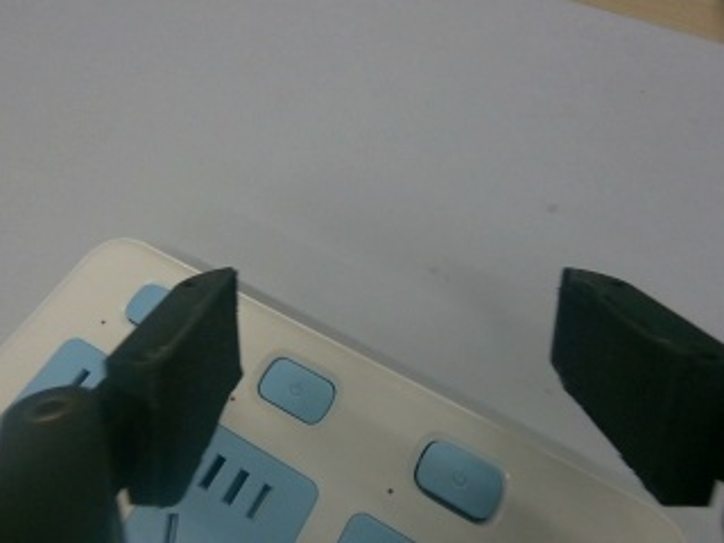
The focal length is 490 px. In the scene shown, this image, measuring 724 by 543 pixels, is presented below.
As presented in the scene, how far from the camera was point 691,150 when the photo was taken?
0.628 ft

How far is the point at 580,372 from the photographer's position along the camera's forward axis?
9.0 centimetres

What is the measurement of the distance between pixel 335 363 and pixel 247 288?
5.7 centimetres

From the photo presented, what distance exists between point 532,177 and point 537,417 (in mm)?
90

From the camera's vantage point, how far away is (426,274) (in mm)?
166

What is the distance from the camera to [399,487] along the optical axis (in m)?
0.107

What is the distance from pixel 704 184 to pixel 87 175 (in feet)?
0.771

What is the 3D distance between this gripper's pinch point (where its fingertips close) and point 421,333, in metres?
0.047

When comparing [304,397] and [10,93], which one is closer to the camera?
[304,397]

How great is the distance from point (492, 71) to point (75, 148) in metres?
0.179

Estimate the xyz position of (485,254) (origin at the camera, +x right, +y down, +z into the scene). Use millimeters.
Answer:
(42, -6, 170)

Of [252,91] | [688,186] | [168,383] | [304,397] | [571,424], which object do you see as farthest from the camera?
[252,91]

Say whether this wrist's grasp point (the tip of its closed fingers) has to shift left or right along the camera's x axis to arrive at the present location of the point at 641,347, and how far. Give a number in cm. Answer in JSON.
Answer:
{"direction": "right", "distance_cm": 3.6}

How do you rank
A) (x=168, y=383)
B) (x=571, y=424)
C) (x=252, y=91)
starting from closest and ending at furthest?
(x=168, y=383) < (x=571, y=424) < (x=252, y=91)

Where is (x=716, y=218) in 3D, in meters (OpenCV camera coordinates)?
(0.125, -0.019, 0.176)

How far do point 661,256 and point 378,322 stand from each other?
0.100 m

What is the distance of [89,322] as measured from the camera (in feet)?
0.416

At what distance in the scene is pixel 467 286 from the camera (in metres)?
0.164

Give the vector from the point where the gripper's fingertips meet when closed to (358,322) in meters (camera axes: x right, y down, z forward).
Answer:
(-0.008, 0.010, 0.046)

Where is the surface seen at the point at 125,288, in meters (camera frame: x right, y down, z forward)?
(-0.064, 0.005, 0.132)

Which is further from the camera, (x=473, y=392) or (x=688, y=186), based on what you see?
(x=688, y=186)

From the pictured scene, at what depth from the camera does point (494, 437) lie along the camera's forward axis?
0.113 metres

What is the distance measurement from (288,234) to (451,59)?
11.4 centimetres

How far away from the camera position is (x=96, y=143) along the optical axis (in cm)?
19.9

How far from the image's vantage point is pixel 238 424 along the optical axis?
114 mm

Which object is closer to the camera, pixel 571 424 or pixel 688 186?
pixel 571 424

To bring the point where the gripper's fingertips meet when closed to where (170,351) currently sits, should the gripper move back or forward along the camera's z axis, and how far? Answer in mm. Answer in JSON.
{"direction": "back", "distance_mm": 44}
